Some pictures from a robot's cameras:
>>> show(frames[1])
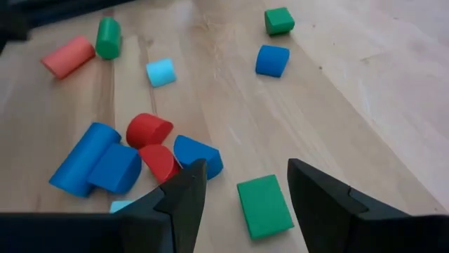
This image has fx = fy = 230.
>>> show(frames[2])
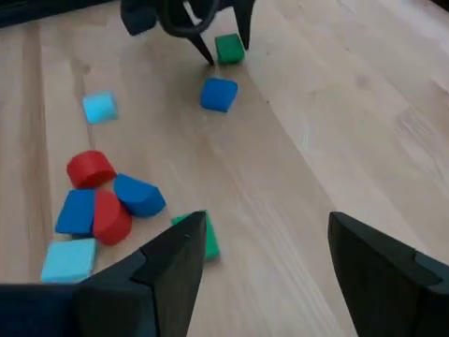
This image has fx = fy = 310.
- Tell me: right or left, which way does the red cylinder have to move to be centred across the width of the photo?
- right
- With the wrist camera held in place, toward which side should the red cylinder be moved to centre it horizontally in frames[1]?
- right
